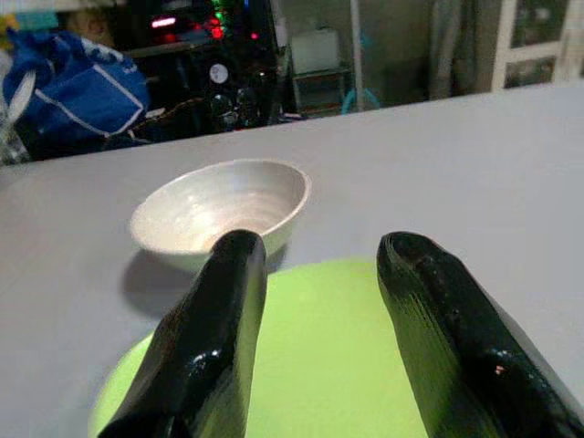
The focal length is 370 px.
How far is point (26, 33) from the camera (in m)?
0.80
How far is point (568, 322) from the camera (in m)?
0.23
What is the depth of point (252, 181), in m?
0.37
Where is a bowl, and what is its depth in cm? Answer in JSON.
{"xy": [220, 206], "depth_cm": 37.8}
